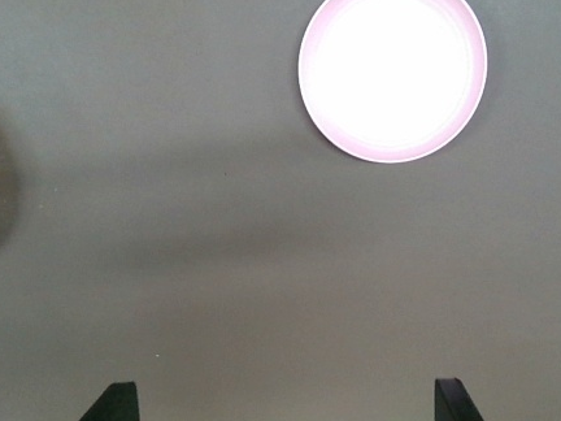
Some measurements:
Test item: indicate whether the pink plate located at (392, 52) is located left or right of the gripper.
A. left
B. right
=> B
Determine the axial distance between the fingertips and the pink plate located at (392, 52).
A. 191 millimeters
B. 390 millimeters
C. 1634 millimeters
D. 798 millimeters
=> B
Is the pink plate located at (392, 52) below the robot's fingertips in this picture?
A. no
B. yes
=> A
